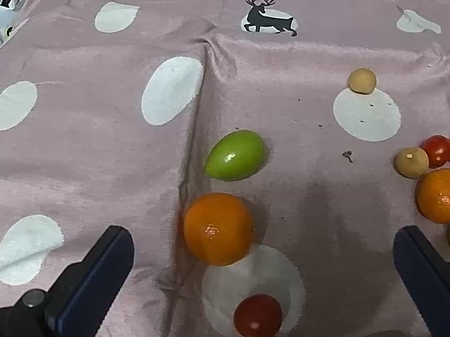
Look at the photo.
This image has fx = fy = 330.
Which has more distance from the camera: the small red tomato near (259, 316) or the pale round fruit near (412, 161)?
=> The pale round fruit.
the orange near (217, 221) how wide
I need it in centimeters.
=> About 4.1 centimeters.
